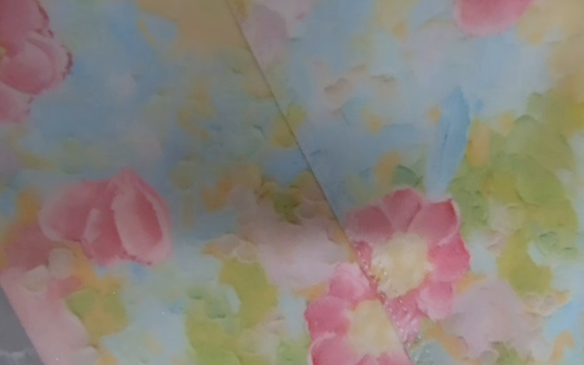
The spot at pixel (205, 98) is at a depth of 145 millimeters.
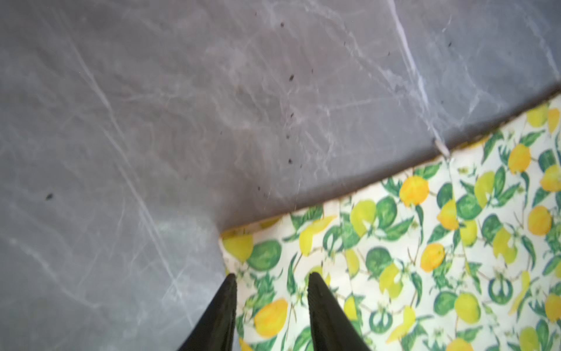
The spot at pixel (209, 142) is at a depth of 127 millimeters.
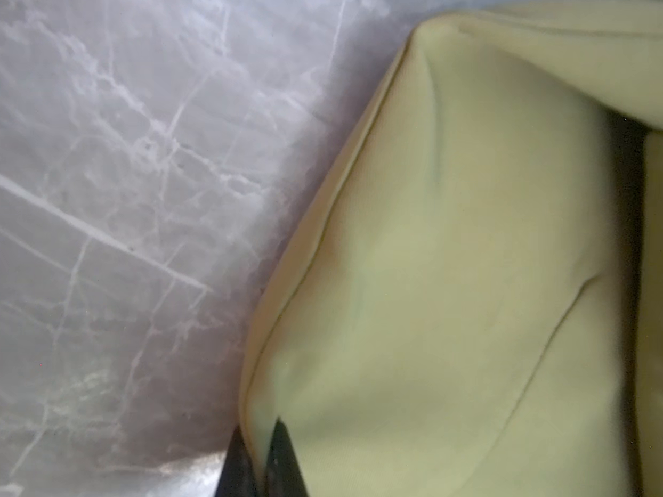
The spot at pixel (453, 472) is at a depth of 115 millimeters.
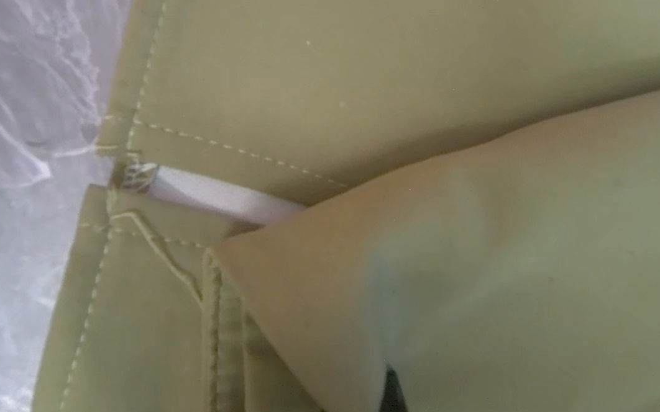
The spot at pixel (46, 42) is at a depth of 105 millimeters.
